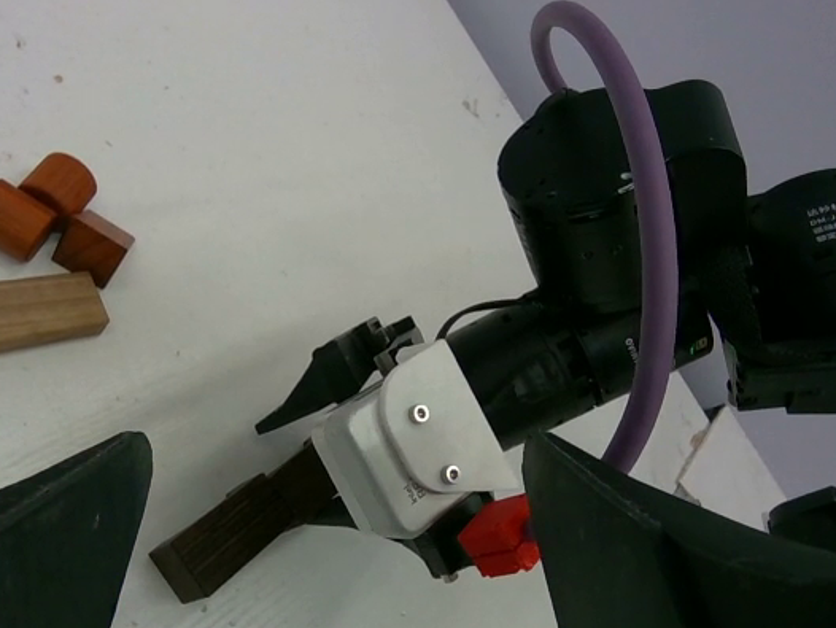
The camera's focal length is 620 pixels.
Drawing a vertical divider line midway between the cube at (45, 215) and the dark plank at (236, 536), which side of it is the cube at (45, 215) on, right or left?
(A) left
(B) right
A
If the gripper were lined up over the cube at (45, 215) but meant to reach the dark plank at (236, 536), which way should it shift in the image, right or left?
(A) right
(B) left
A
In the camera image, with column numbers increasing rightward, does the light wooden block at (30, 314) have a smaller or larger column number than the gripper?
(A) larger
(B) smaller
B
